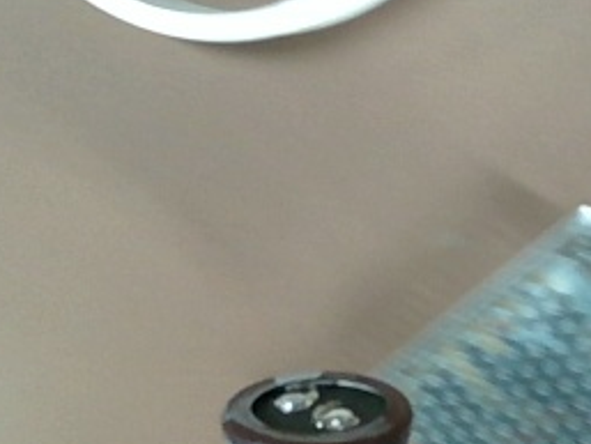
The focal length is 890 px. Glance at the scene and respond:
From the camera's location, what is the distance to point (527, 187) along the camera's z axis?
0.25m

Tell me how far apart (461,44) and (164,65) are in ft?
0.31

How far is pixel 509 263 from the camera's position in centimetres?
25.7

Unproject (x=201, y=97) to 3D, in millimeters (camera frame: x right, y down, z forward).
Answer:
(-29, -38, 281)

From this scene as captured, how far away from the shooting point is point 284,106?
272 mm

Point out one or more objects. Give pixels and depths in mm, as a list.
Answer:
- white curved strip (215, 14): 249 mm

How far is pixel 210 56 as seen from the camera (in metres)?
0.28

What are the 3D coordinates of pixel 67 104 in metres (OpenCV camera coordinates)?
(-0.074, -0.038, 0.300)

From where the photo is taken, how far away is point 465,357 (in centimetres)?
23.2

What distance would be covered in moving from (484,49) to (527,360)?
0.284ft

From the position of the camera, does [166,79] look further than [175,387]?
No

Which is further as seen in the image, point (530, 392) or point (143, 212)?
point (143, 212)

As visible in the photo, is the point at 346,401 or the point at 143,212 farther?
the point at 143,212

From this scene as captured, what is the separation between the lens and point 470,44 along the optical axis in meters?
0.25

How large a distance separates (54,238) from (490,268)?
15.1 centimetres

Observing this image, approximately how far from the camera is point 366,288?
0.28 m

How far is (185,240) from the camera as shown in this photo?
295mm

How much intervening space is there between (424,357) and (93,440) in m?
0.14
